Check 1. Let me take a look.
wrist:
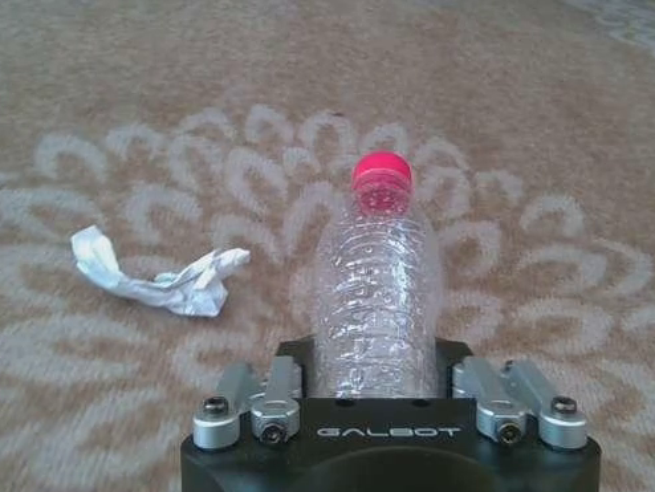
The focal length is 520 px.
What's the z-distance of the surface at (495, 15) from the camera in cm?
About 57.6 centimeters.

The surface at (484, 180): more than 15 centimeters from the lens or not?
Yep.

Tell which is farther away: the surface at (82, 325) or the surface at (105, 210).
The surface at (105, 210).

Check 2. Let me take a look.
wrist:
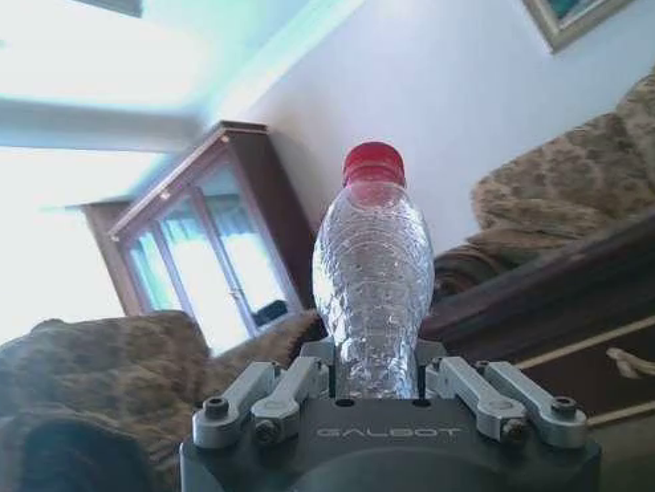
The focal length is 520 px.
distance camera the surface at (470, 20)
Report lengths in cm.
About 275.5 centimeters.

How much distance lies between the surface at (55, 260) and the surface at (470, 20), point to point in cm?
About 334.6 centimeters.

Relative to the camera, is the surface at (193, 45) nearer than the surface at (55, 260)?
Yep.

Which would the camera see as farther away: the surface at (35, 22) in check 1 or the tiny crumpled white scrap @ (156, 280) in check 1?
The surface at (35, 22) in check 1.

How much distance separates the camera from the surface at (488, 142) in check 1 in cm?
About 39.2 centimeters.

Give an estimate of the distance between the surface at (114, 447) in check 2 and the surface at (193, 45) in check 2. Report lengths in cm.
About 274.1 centimeters.

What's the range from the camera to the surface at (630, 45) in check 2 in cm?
About 232.6 centimeters.

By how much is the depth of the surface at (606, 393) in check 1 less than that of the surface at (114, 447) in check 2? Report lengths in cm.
89.6 centimeters.

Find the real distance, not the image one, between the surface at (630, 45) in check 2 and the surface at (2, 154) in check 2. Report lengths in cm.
About 345.1 centimeters.

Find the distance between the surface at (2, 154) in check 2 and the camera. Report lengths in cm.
About 311.0 centimeters.

